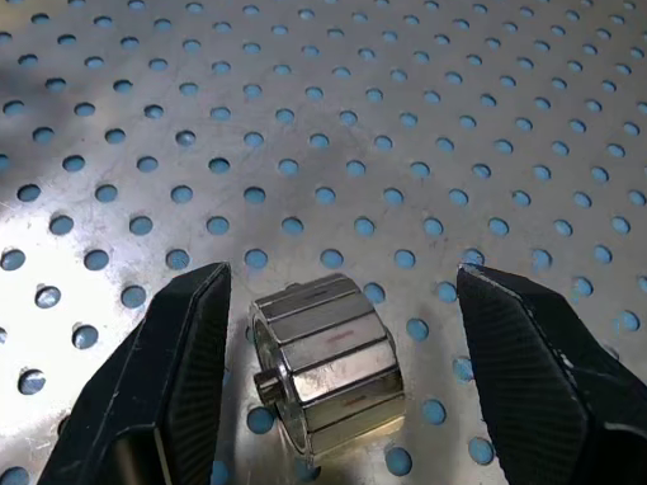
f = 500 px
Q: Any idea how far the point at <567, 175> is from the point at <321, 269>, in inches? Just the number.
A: 3.7
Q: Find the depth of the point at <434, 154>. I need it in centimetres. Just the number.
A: 16.7
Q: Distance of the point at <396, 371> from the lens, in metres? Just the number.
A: 0.098
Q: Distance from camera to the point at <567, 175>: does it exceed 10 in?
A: No.
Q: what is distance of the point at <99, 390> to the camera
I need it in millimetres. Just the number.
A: 64
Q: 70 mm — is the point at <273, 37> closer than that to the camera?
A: No.
